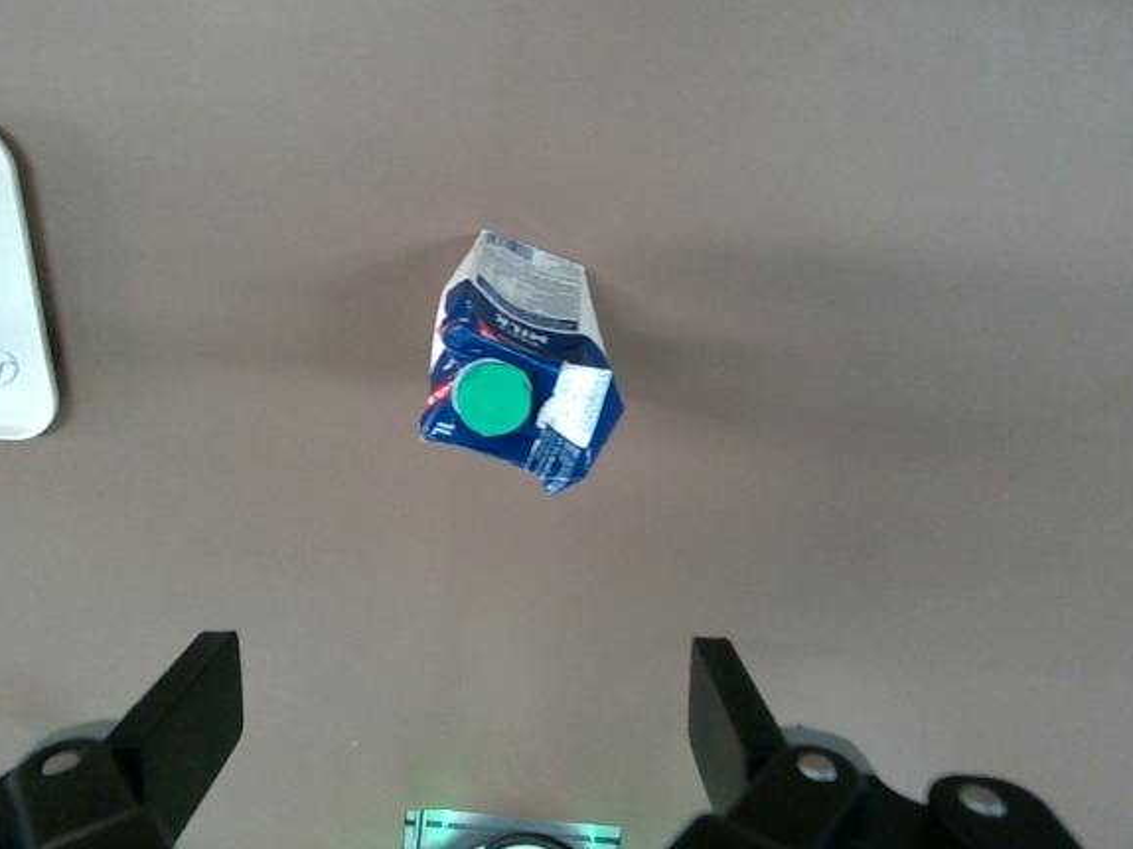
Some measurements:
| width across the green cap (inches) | 1.3 |
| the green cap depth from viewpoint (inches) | 12.8 |
